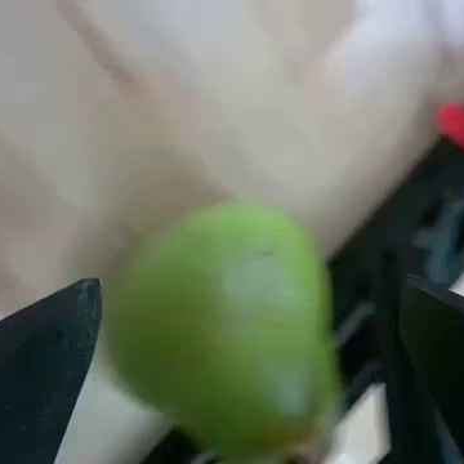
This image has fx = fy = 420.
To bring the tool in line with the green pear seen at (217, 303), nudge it left.
